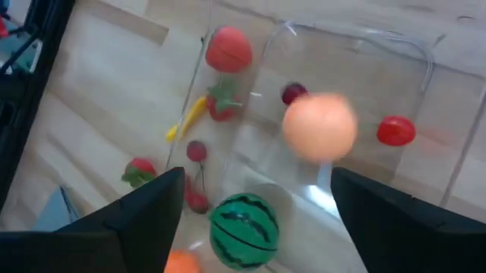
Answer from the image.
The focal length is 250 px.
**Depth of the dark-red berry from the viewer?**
21.3 cm.

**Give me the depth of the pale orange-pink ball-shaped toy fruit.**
18.0 cm.

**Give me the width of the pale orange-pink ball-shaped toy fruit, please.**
5.5 cm.

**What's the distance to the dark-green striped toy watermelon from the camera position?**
19.0 cm.

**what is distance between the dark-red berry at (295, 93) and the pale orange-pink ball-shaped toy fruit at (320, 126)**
4.5 cm.

